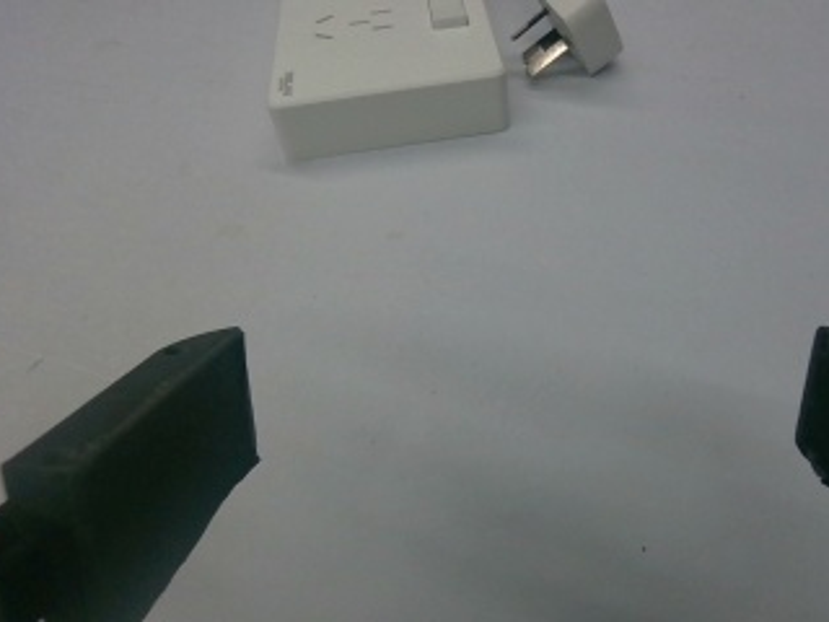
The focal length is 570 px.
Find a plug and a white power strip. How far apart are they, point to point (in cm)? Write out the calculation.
Plug: pixel (584, 34), depth ≈ 21.4 cm
White power strip: pixel (389, 73), depth ≈ 20.4 cm
Offset in the image plane ≈ 7.5 cm
Depth offset = 21.4 − 20.4 = 1.0 cm
Total distance = √(offset in the image plane² + depth offset²) = √(7.5² + 1.0²) = 7.6 cm
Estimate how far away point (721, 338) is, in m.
0.157
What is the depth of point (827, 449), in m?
0.085
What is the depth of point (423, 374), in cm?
15.7
